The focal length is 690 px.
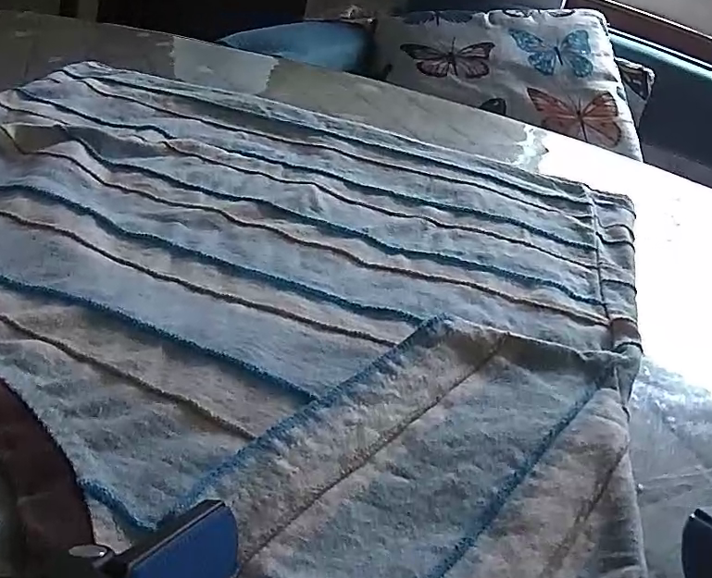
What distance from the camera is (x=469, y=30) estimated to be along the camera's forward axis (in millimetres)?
1569

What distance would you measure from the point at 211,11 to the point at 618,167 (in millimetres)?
2142

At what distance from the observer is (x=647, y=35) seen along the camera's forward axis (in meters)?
1.960

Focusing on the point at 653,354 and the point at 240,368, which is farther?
the point at 653,354

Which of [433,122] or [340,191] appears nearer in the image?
[340,191]

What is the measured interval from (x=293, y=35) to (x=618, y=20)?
1141 millimetres

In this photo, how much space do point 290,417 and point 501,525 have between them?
6.6cm

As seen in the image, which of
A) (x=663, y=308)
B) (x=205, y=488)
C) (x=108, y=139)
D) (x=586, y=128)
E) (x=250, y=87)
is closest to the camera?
(x=205, y=488)

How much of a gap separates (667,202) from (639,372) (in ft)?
0.882

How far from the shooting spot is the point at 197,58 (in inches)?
23.59

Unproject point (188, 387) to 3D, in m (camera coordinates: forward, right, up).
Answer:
(0.196, -0.050, -0.028)

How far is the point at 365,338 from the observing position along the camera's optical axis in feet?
0.783

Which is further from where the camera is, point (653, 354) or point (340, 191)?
point (340, 191)

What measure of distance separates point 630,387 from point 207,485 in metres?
0.146

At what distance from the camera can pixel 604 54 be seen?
1.550 metres

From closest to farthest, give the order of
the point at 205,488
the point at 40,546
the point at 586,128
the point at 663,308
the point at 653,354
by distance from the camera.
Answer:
the point at 40,546 < the point at 205,488 < the point at 653,354 < the point at 663,308 < the point at 586,128

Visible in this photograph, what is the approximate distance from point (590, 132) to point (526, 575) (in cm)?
145.7

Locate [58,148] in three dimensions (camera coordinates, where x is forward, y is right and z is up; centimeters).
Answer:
(34.4, -16.3, 7.8)

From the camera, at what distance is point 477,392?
0.215 metres

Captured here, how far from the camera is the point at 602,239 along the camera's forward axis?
1.180 ft

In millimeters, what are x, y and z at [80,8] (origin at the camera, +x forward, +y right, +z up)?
(2325, -1082, 1075)

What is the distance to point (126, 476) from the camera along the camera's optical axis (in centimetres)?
16.3

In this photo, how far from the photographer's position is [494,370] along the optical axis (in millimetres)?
225
